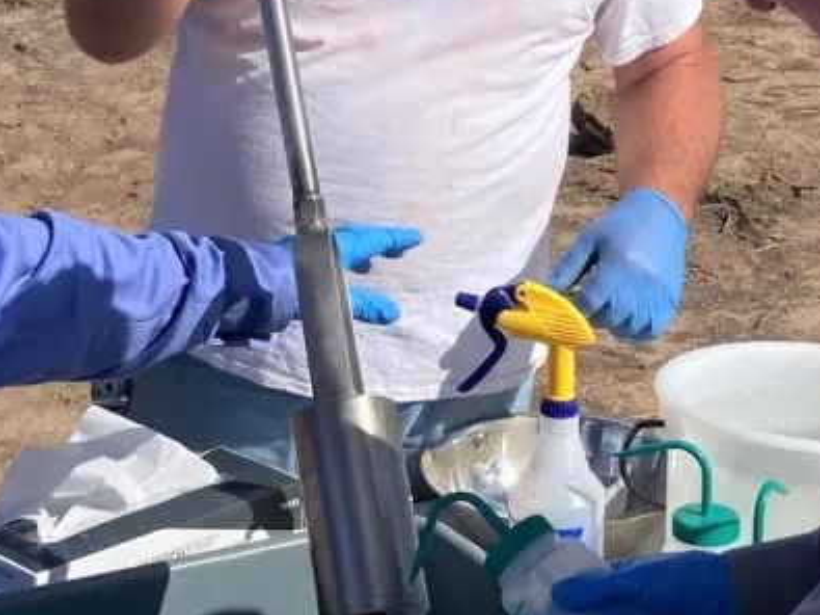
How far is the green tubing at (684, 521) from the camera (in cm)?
242.7
